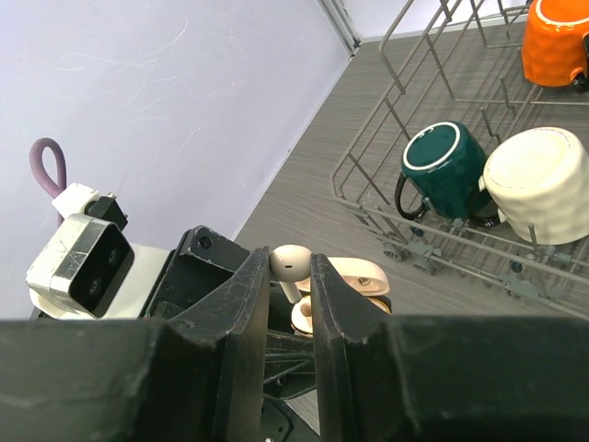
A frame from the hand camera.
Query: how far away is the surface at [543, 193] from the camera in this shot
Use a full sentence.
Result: Relative to the camera, the surface at [543, 193] sits at a depth of 30.8 cm.
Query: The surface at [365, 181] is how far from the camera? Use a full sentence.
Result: The surface at [365, 181] appears at a camera distance of 60.3 cm.
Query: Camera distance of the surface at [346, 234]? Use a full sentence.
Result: The surface at [346, 234] lies at roughly 57.1 cm from the camera.
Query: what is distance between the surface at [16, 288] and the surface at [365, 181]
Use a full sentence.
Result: The surface at [365, 181] lies at a distance from the surface at [16, 288] of about 59.6 cm.
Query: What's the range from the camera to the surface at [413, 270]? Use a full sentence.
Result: Along the camera's viewing axis, the surface at [413, 270] is 47.5 cm out.
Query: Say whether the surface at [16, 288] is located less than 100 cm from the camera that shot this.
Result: yes
